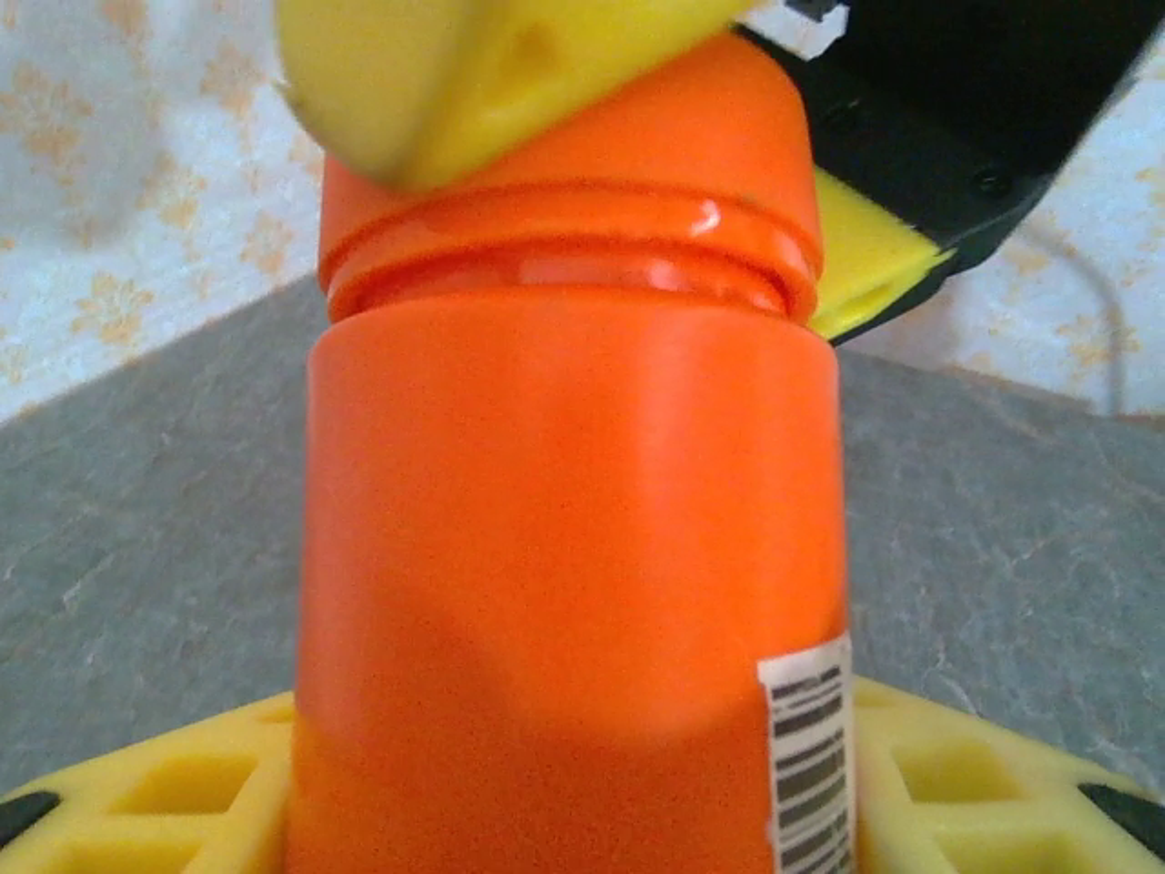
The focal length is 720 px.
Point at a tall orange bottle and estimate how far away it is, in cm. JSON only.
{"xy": [576, 445], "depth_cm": 5.0}
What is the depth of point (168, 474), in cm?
41.1
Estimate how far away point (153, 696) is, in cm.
29.9
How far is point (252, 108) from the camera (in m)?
0.54
